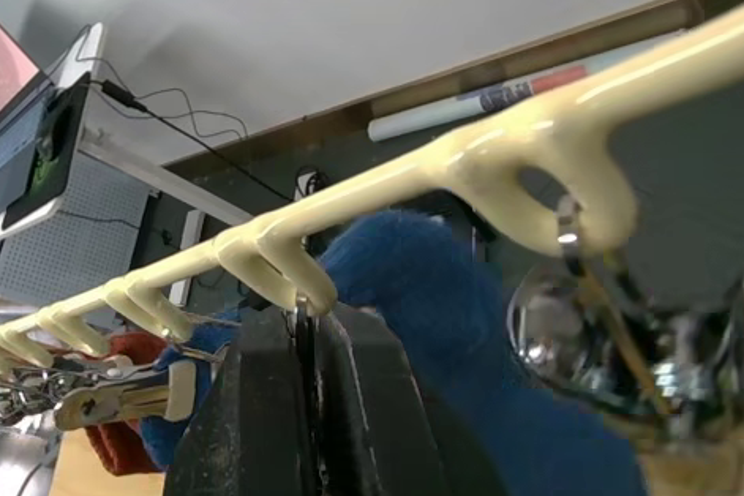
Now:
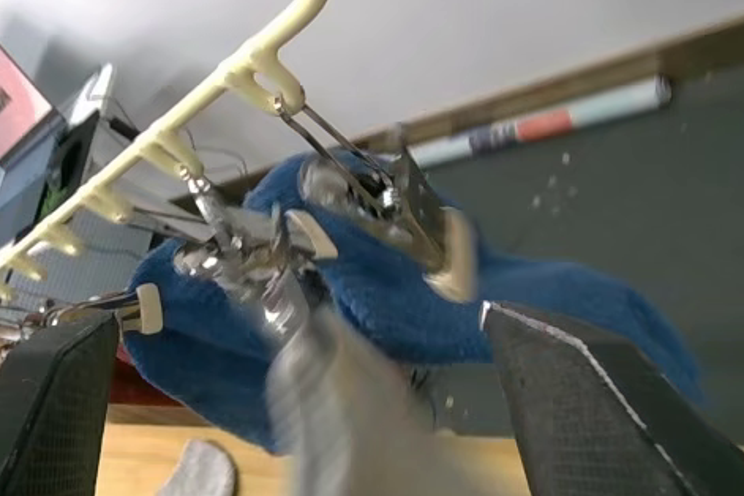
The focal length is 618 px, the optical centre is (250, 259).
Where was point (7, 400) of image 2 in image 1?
on the gripper
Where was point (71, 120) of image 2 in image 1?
[60, 84]
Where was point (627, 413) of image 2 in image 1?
on the gripper
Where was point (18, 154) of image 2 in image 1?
[4, 120]
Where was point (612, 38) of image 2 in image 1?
out of view
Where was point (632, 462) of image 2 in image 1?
on the gripper
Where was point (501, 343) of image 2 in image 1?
on the gripper
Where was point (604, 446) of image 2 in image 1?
on the gripper
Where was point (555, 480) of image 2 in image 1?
on the gripper
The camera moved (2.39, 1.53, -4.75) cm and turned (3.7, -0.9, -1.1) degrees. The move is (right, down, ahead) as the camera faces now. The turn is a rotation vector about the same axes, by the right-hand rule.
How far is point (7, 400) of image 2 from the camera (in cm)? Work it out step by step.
Match in image 1: it moves with the camera, so can't triangulate
Estimated depth ≈ 7.1 cm
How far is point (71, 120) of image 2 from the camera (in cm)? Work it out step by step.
Match in image 1: (60, 84)
Lens distortion: small
With the camera's turn undone = (60, 84) rotated by (-3.7, 0.9, 1.1) degrees = (76, 124)
Parallax in x = 76 - 71 = 5 px, too small to triangulate
Estimated depth ≈ 127.8 cm
